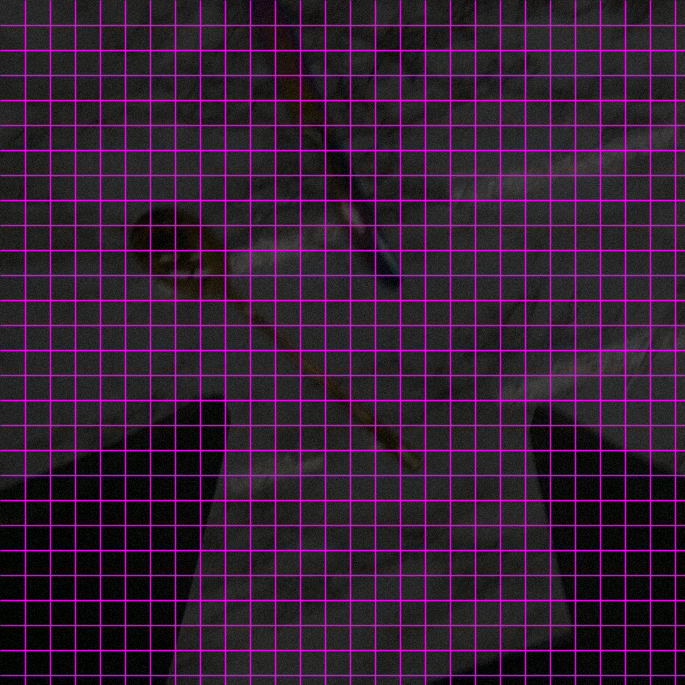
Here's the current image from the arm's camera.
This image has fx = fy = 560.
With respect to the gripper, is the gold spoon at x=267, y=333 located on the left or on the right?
Left
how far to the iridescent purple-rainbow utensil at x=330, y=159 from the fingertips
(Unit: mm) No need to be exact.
Around 208mm
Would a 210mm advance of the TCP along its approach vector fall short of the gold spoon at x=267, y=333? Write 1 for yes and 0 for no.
0
